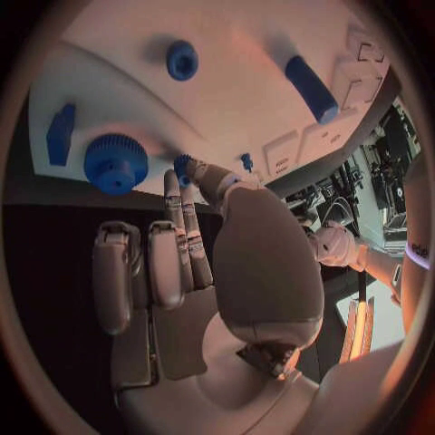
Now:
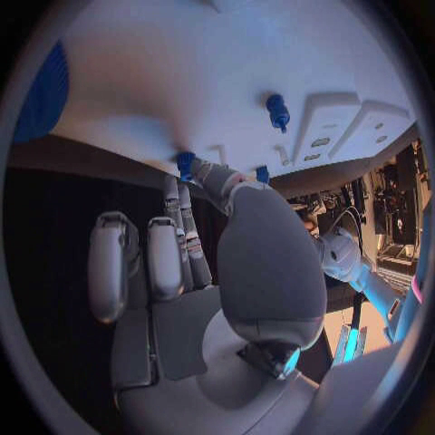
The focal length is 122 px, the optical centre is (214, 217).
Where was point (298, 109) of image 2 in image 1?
[259, 152]
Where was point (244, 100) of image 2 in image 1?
[228, 160]
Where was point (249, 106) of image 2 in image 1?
[231, 161]
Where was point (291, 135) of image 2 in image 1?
[261, 163]
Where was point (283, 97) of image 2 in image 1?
[248, 152]
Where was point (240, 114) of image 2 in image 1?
[227, 166]
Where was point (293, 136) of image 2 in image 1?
[262, 163]
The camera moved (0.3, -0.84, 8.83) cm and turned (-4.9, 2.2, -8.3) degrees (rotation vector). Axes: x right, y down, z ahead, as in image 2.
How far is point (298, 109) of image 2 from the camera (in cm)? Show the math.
Match in image 1: (259, 152)
Lens distortion: too large to triangulate
Depth by eye ≈ 7.1 cm
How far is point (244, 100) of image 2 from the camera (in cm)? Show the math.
Match in image 1: (228, 160)
Lens distortion: too large to triangulate
Depth by eye ≈ 6.8 cm
